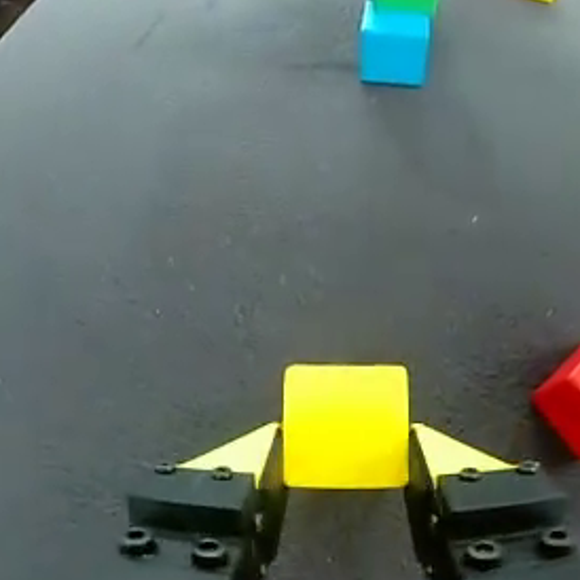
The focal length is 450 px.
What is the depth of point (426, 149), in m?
0.181
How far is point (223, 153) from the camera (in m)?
0.183
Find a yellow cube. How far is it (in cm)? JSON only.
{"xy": [346, 411], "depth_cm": 10.5}
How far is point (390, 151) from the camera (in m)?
0.181
